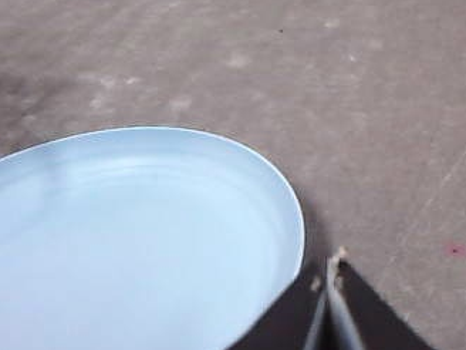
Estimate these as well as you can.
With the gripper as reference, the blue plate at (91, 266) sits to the left.
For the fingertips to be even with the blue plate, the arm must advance fifteen centimetres.
